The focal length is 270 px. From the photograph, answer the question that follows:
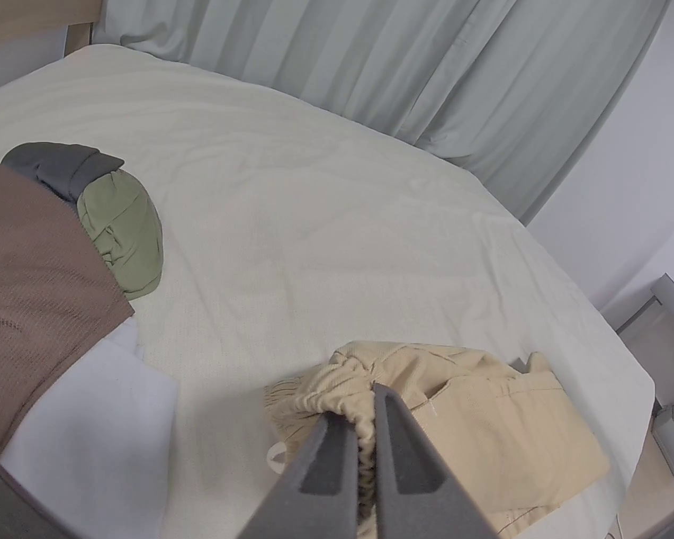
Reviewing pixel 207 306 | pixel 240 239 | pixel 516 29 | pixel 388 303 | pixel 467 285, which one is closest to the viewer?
pixel 207 306

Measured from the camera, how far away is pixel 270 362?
0.24 m

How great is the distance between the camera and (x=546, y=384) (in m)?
0.26

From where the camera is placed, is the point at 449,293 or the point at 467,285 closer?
the point at 449,293

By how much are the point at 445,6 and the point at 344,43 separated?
474 mm

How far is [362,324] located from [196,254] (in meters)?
0.20

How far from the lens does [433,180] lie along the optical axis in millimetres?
908

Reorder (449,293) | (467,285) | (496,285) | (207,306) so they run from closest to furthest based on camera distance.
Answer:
(207,306), (449,293), (467,285), (496,285)

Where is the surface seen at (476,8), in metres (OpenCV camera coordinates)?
(0.584, -1.116, 0.777)

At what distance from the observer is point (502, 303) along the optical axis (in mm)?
473

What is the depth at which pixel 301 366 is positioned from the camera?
0.25 meters

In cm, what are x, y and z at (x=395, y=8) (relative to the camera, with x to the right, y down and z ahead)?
(20.9, -101.6, 77.8)

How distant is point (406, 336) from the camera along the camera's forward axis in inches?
12.92

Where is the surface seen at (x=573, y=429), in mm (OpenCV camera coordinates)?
(269, 196, 229)

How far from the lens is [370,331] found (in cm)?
31.1

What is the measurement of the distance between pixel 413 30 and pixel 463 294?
1.13 meters

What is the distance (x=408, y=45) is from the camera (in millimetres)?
923

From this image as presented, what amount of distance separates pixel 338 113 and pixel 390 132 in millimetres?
289

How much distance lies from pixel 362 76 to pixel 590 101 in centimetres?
154.5

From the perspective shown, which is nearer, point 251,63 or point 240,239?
point 240,239

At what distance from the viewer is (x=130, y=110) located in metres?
0.41

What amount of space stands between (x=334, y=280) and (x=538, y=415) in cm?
27.4

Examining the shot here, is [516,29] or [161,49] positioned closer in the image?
[161,49]
